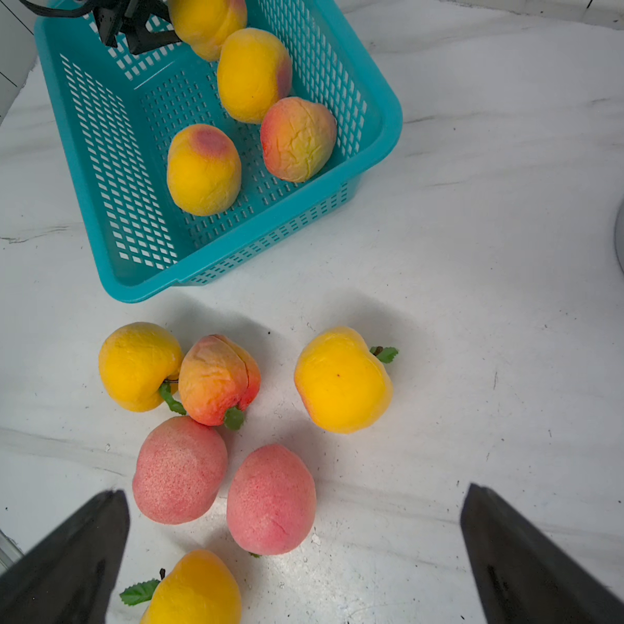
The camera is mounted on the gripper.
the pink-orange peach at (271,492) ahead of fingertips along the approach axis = 11 cm.
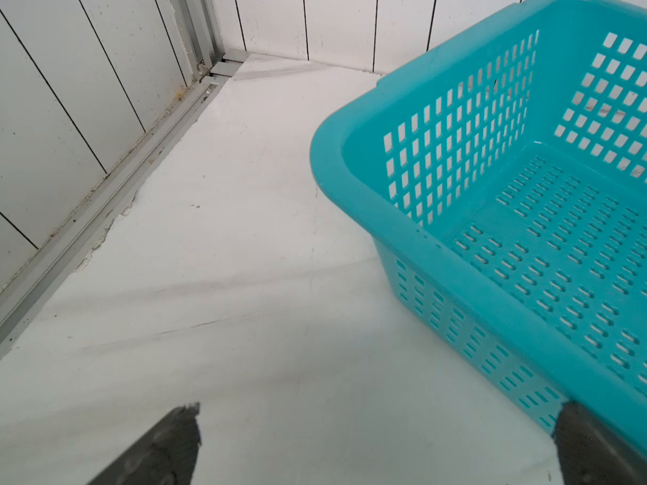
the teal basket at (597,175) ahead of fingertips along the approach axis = 21 cm.
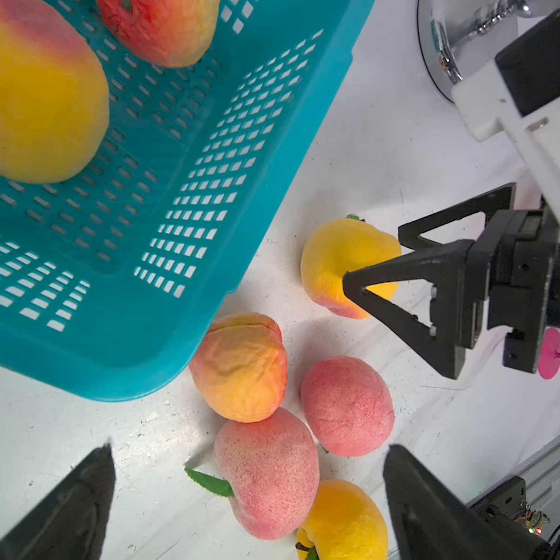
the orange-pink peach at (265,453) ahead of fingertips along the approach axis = 8 cm.
